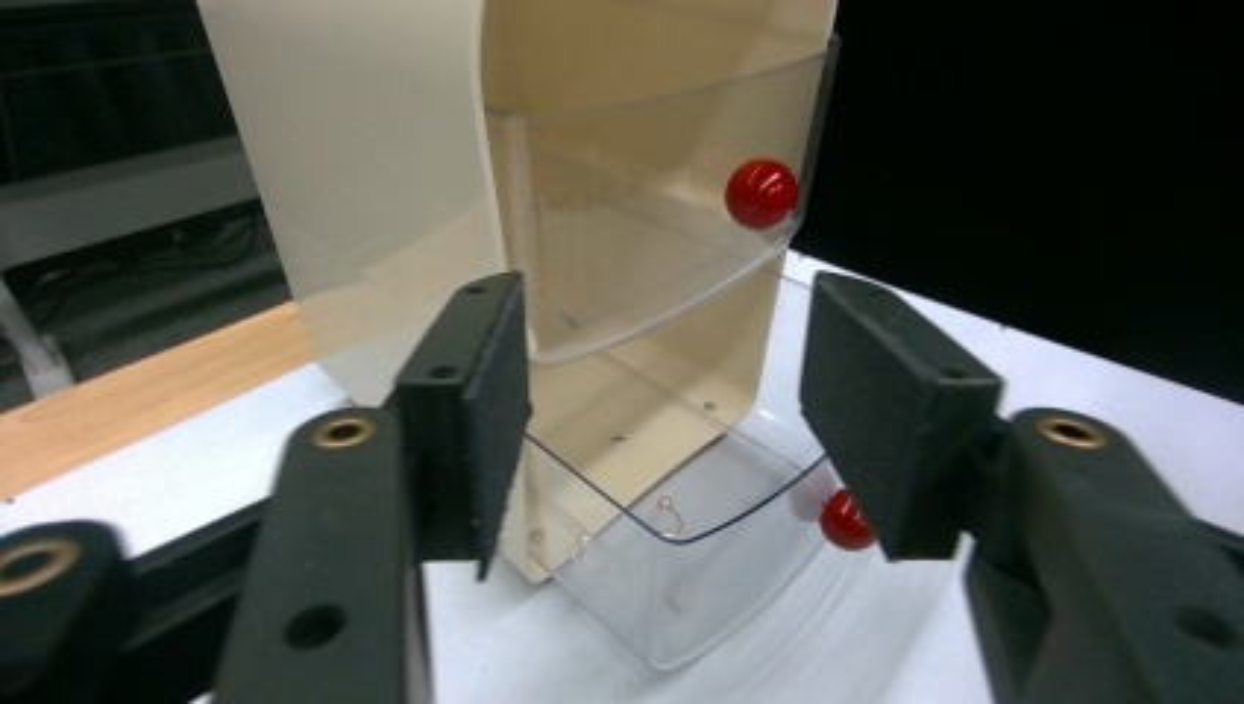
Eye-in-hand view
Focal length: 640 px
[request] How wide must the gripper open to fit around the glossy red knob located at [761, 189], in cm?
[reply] 1.7 centimeters
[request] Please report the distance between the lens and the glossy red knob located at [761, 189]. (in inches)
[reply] 5.7 inches
